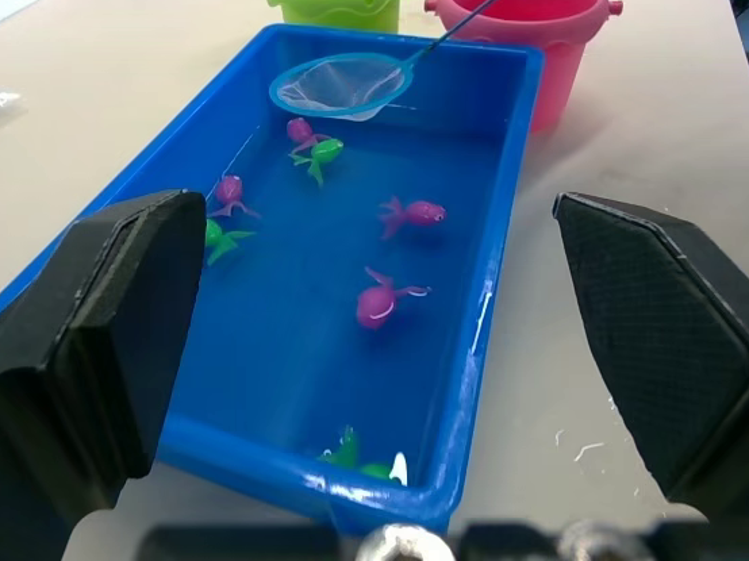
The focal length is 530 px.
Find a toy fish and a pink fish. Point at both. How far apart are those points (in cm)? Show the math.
Toy fish: pixel (227, 192), depth: about 32.8 cm
Pink fish: pixel (421, 212), depth: about 30.3 cm
Offset across the image: about 11.7 cm
Depth offset = 32.8 - 30.3 = 2.5 cm
Straight-line distance = sqrt(offset across the image^2 + depth offset^2) = sqrt(11.7^2 + 2.5^2) = 12.0 cm
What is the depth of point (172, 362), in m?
0.08
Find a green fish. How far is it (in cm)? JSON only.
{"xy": [323, 152], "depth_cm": 35.4}
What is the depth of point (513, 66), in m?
0.31
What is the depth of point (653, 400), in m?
0.07
